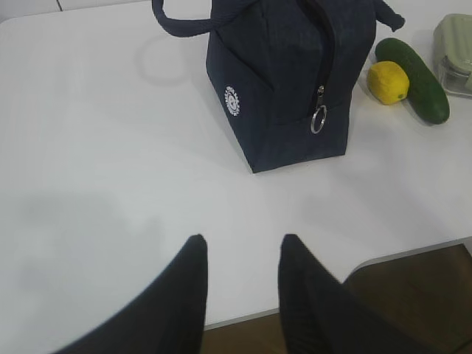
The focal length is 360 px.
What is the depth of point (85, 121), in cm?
46.7
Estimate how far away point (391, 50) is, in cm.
51.2
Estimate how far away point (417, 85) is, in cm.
47.3
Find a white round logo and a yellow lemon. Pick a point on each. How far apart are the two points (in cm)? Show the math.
White round logo: pixel (231, 99), depth ≈ 40.6 cm
Yellow lemon: pixel (387, 80), depth ≈ 47.3 cm
Gap in the image plane ≈ 20.4 cm
Depth gap = 47.3 - 40.6 = 6.7 cm
Straight-line distance = √(gap in the image plane² + depth gap²) = √(20.4² + 6.7²) = 21.5 cm
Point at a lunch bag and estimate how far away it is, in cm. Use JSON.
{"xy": [285, 59], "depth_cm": 31.5}
